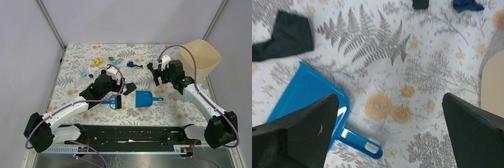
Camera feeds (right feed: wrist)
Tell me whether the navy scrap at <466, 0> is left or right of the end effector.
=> right
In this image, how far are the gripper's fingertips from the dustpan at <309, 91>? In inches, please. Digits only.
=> 7.8
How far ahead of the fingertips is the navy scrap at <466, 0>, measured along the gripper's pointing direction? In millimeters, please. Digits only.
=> 209
